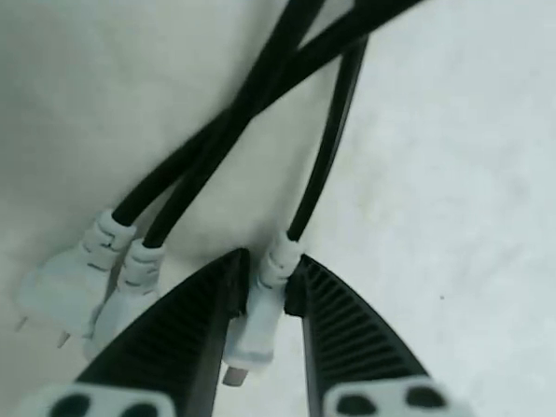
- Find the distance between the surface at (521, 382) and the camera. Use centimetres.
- It's 15.6 cm away.
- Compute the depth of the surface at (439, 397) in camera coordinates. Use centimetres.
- It's about 7.7 cm away.
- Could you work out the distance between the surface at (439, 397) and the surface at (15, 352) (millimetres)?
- Estimated: 141 mm.
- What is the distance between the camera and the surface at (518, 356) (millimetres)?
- The depth is 146 mm.
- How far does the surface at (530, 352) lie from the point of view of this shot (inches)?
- Close to 5.7 in.
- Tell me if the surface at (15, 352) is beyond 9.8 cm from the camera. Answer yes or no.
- yes
